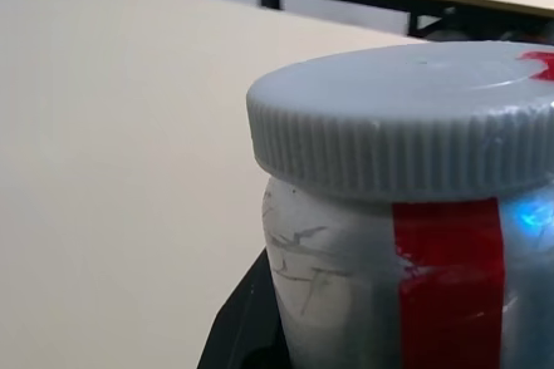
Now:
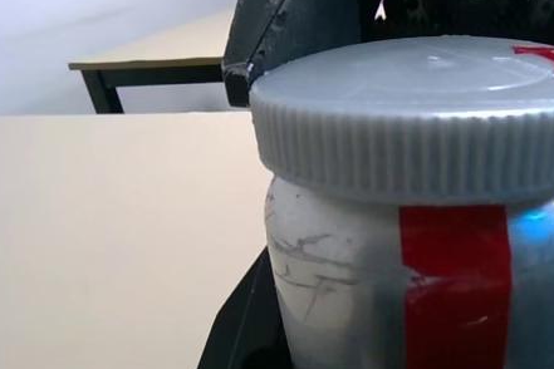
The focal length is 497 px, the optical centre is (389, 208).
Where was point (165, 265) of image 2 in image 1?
hidden
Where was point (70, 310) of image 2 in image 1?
[245, 151]
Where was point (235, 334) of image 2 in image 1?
on the gripper
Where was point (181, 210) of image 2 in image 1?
hidden
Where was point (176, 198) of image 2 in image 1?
hidden
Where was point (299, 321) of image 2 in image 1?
on the gripper
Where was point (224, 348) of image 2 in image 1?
on the gripper
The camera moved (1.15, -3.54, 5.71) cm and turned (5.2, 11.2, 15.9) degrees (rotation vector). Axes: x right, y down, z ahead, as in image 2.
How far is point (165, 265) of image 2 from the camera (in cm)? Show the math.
In image 1: hidden, so can't triangulate
Depth ≈ 37.9 cm
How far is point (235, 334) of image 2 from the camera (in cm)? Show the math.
In image 1: it moves with the camera, so can't triangulate
Depth ≈ 8.2 cm
